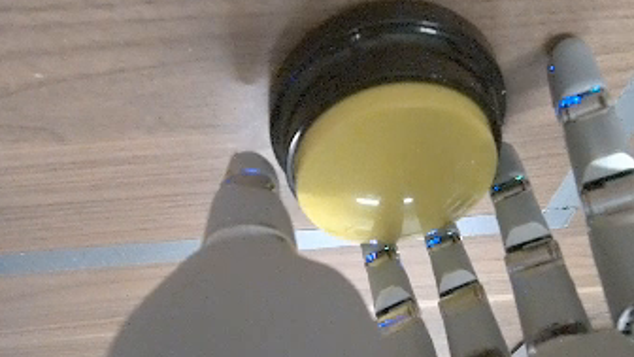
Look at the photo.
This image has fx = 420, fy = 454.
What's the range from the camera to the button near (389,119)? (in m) 0.12 m
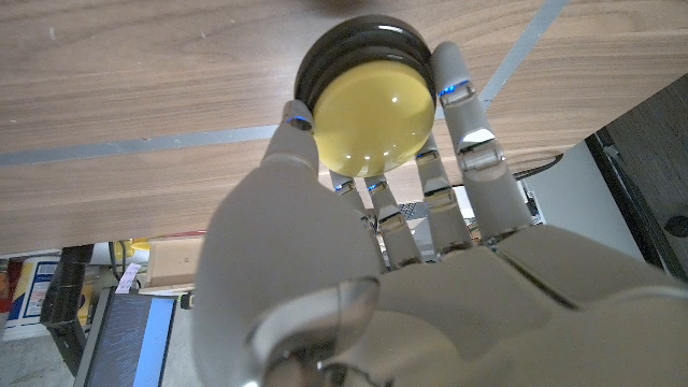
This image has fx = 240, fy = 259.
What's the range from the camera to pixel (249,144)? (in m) 0.26 m
